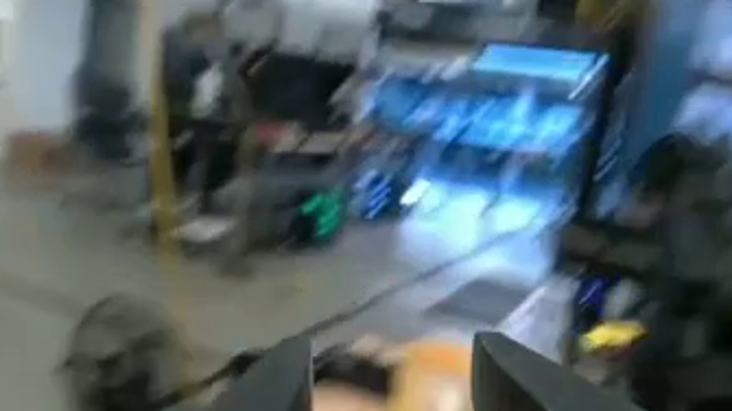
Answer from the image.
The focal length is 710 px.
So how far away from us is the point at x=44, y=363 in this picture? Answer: It's about 2.645 meters away.
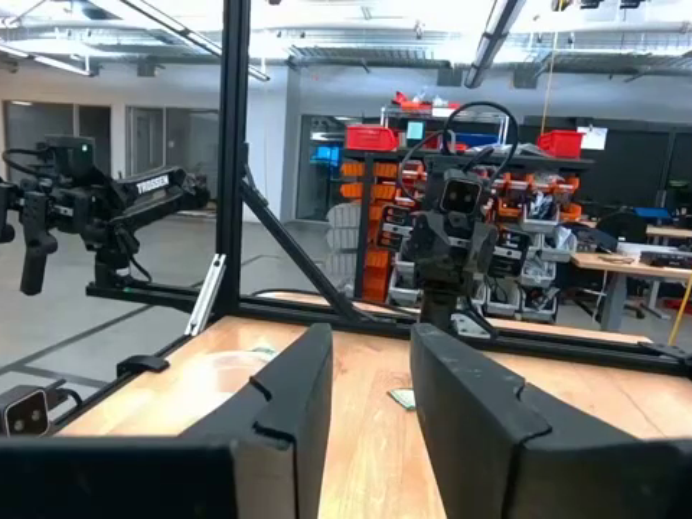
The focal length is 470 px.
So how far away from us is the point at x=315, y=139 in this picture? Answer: It's about 5.206 meters away.
